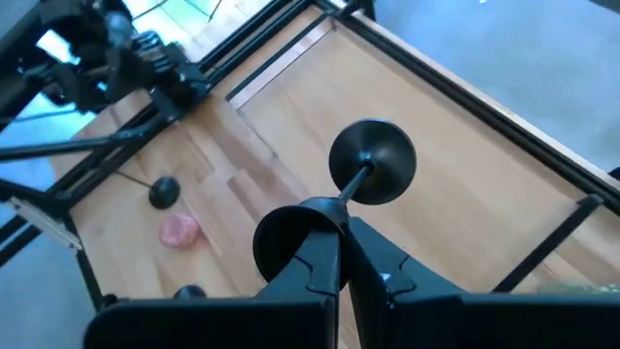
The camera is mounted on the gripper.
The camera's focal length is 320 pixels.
Going by depth from the camera, is the point at [71, 35] the nearer one relative to the point at [542, 19]?
Answer:
Yes.
Going by depth from the camera, is the point at [524, 86] the nearer one relative to the point at [116, 195]?
Answer:
No.
Going by depth from the camera, is the point at [76, 233] the nearer one relative to the point at [435, 277]?
Answer:
No.
